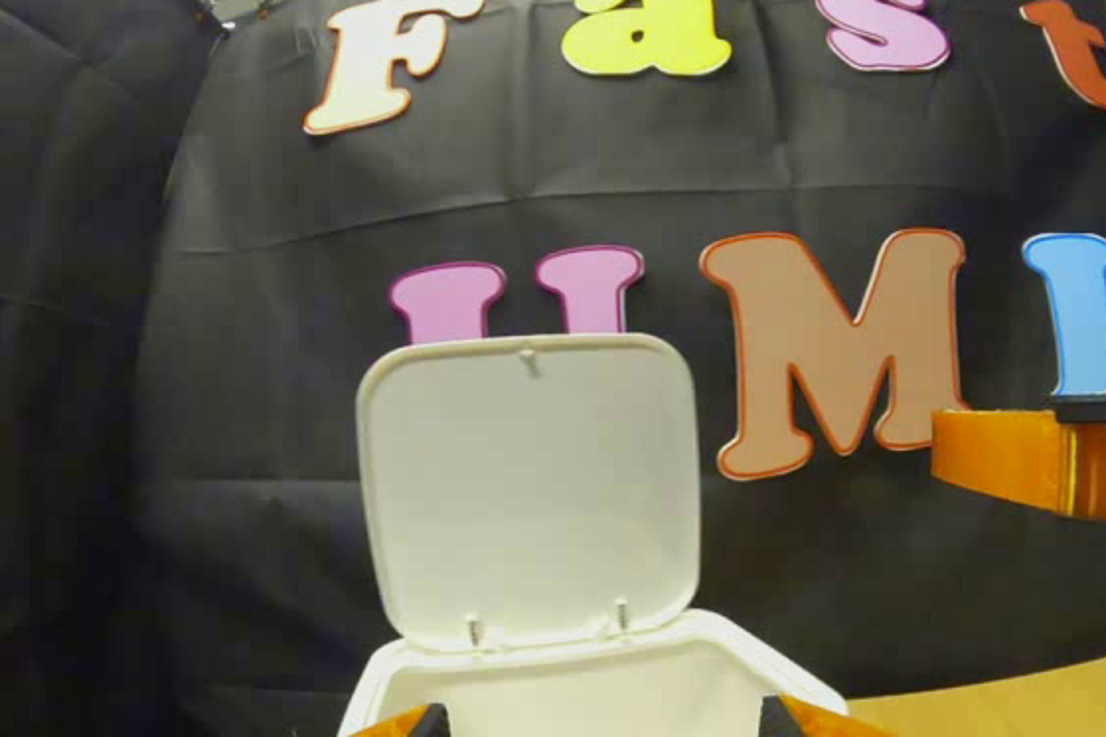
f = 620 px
Tell me how wide the white lid at [532, 491] is. No need to be exact.
=> ~19 centimeters.
